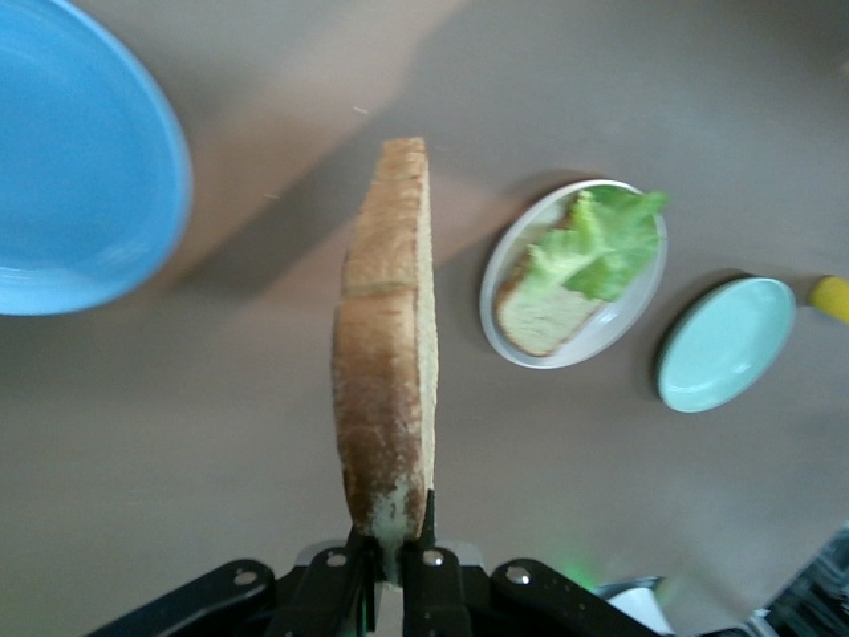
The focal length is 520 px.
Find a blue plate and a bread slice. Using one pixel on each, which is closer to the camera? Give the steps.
Blue plate: at (723, 344), depth ≈ 67.9 cm
Bread slice: at (385, 331), depth ≈ 10.7 cm
Compare the depths: 10.7 < 67.9
Closer: bread slice
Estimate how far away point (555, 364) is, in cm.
56.1
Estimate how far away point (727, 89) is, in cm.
47.7
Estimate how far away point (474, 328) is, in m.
0.520
